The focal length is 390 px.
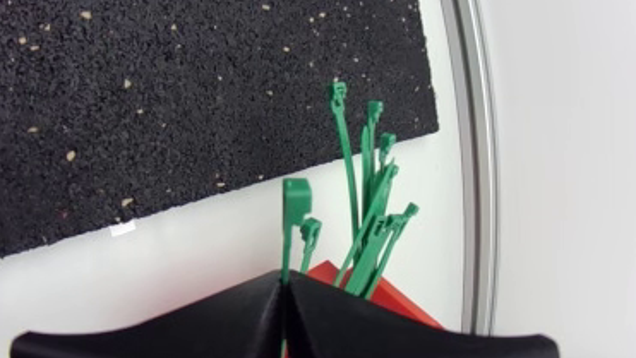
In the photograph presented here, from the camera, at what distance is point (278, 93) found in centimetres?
24.6

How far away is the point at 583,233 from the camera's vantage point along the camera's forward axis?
0.402 m

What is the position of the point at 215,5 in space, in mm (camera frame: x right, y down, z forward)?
(-60, -103, 209)

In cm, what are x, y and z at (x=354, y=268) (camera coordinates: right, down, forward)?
(2.0, 4.8, 20.5)

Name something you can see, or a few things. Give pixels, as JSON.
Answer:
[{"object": "green cable tie", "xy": [297, 213]}, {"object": "box", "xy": [390, 298]}]

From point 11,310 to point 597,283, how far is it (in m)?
0.578

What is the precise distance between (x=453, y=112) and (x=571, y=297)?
0.297 metres

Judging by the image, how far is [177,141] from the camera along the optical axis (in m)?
0.200

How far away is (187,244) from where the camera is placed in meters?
0.219

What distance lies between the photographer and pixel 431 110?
37.5 cm

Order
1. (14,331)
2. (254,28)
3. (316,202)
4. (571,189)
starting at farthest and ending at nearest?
(571,189), (316,202), (254,28), (14,331)

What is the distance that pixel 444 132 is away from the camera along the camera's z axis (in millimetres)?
432

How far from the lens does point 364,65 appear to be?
30.3 cm

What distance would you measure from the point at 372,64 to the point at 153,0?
0.186 m

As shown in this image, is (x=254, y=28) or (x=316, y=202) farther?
(x=316, y=202)

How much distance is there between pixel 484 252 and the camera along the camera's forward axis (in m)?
0.474

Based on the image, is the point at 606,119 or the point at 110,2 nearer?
the point at 110,2

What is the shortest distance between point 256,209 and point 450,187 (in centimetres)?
27.5
